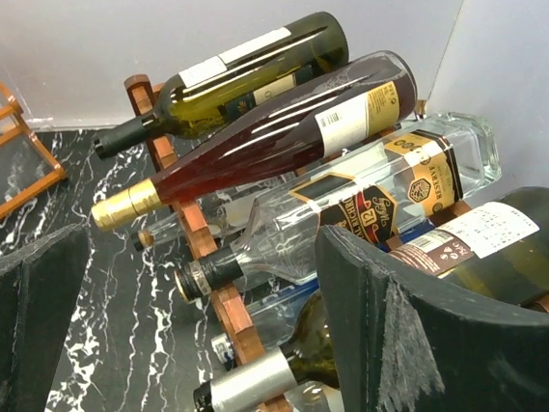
Does the red wine bottle at 335,110 come in wider than 10 cm? Return a boolean.
False
Where the red wine bottle at 335,110 currently is, that's where the dark green wine bottle at 298,52 should go; what's the move in the camera's left/right, up/down and forward/back directions? In centimetres, please.
2.2 cm to the right, 7.2 cm down and 6.2 cm back.
